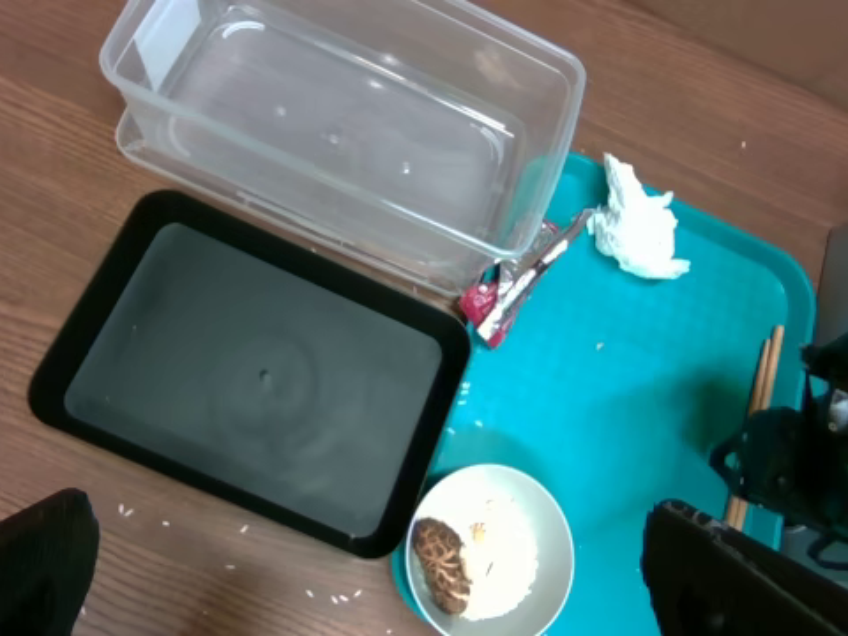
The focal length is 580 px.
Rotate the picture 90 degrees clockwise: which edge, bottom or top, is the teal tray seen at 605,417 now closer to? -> Bottom.
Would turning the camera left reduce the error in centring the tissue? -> No.
